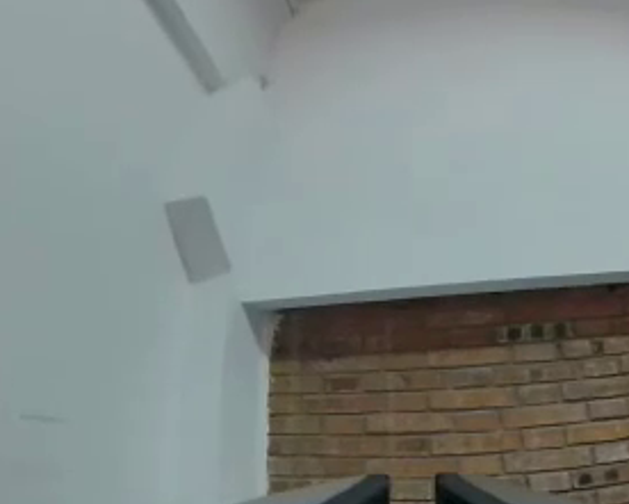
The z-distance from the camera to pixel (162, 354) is 859 mm.
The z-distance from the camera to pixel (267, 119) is 1322 mm.
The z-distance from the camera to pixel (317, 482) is 816 mm.
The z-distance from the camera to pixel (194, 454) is 773 mm.
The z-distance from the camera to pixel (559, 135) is 863 mm.
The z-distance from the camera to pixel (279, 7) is 1643 mm.
